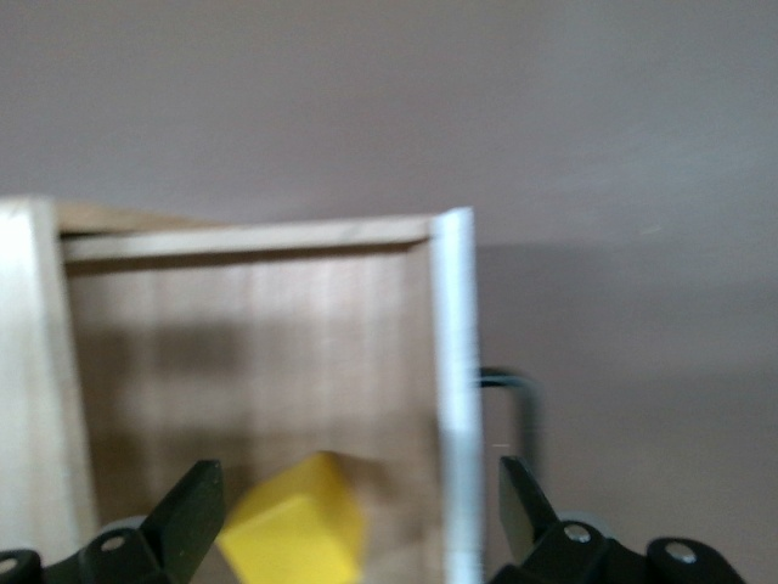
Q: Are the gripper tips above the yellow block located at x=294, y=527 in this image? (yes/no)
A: Yes
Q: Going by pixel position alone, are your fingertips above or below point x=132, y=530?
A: Above
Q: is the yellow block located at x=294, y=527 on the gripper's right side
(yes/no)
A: No
